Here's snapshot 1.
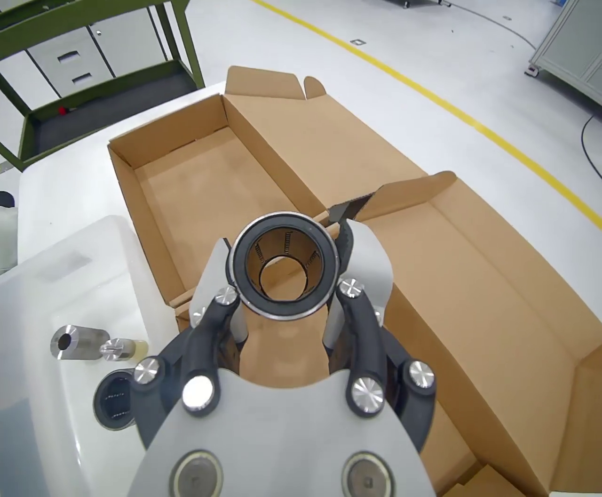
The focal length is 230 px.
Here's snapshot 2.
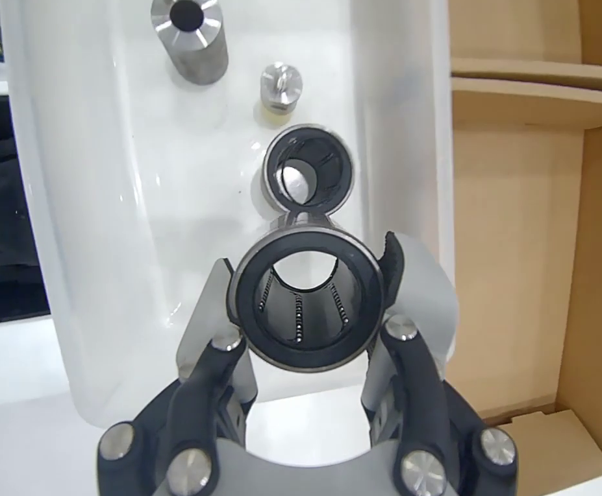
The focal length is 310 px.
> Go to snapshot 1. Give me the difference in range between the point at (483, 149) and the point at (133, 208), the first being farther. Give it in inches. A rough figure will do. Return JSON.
{"estimate_in": 38}
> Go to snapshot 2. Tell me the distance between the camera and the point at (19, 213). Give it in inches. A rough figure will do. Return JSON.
{"estimate_in": 20}
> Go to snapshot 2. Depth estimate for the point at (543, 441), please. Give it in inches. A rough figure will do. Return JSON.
{"estimate_in": 11}
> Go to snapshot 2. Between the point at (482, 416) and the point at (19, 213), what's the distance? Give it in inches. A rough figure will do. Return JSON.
{"estimate_in": 28}
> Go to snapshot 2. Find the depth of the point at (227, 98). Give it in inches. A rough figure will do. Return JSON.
{"estimate_in": 9}
